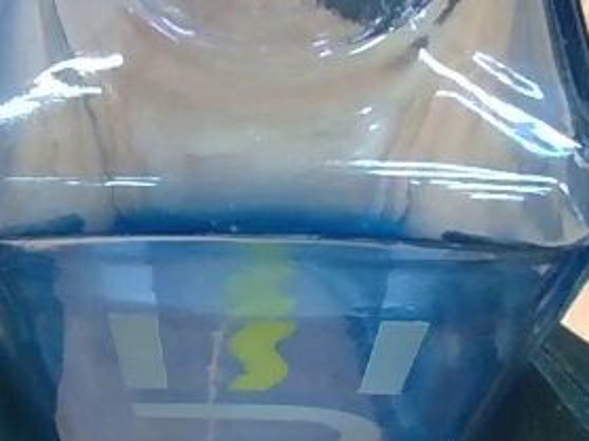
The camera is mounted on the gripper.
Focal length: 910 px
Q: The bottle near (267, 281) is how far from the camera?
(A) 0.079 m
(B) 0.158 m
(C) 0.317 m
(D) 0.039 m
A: A
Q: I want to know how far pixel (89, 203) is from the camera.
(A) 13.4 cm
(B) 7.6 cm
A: B
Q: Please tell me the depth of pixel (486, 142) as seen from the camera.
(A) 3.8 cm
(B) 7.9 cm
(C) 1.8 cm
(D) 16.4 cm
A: B
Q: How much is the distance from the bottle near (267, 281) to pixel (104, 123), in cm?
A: 2.0 cm.
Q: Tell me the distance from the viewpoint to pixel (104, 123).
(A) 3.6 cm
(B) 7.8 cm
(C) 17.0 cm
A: B
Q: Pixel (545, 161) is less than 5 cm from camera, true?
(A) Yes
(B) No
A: B
